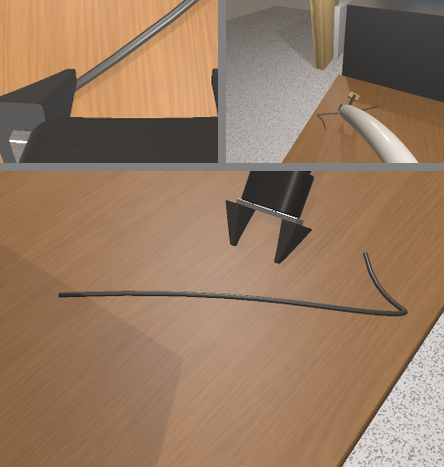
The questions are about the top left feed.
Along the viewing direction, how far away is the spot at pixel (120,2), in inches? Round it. The camera is 8 inches from the spot at pixel (120,2).
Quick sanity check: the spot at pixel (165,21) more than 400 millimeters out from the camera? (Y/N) N.
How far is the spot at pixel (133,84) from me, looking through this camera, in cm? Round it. Its depth is about 20 centimeters.
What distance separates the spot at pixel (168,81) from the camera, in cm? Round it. It's 20 centimeters away.
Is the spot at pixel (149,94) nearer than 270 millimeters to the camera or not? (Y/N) Y.
